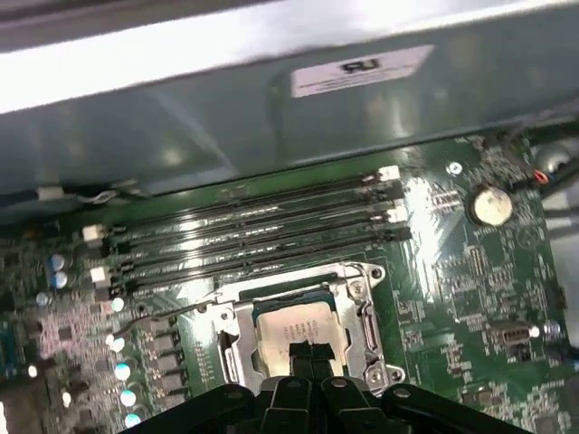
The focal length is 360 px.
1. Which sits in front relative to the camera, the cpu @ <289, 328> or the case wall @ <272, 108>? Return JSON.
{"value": "case wall"}
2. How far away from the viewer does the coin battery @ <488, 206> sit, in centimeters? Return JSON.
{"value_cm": 18.7}
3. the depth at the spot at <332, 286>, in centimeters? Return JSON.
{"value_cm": 18.6}
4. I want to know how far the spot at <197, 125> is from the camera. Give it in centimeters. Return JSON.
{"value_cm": 9.9}
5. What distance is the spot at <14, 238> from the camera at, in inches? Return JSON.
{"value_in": 7.5}
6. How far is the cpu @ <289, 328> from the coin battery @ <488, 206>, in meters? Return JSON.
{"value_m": 0.122}
